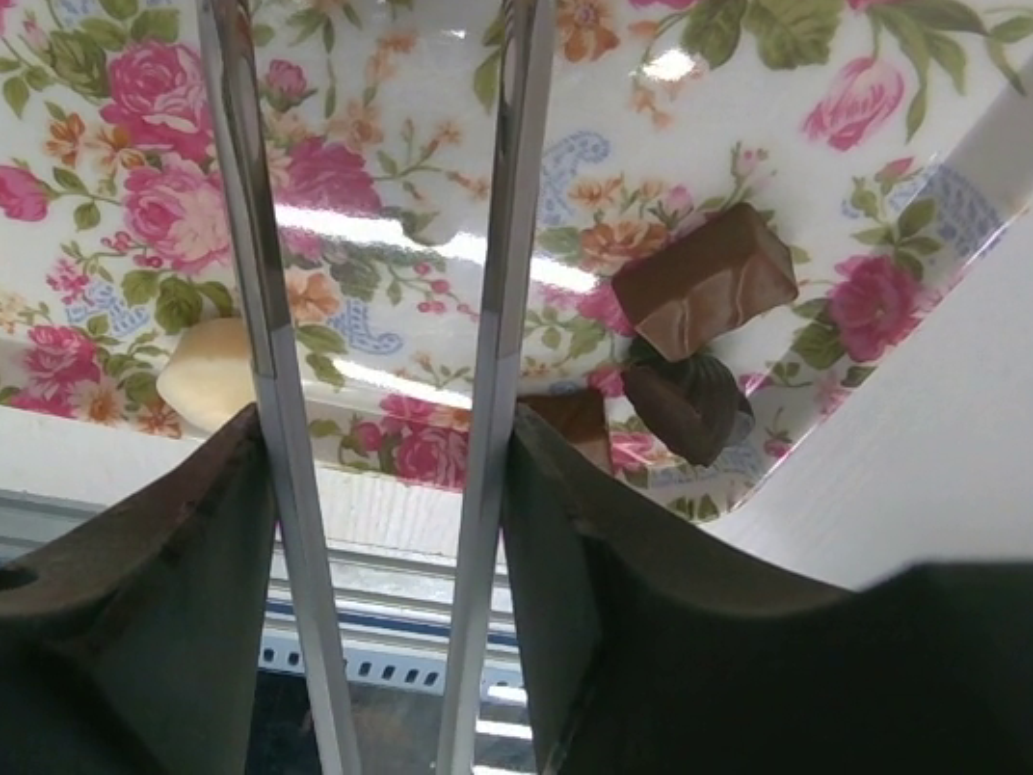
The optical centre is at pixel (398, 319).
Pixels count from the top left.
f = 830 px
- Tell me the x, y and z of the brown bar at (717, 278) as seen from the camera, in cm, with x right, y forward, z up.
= (6.8, 17.7, 0.9)
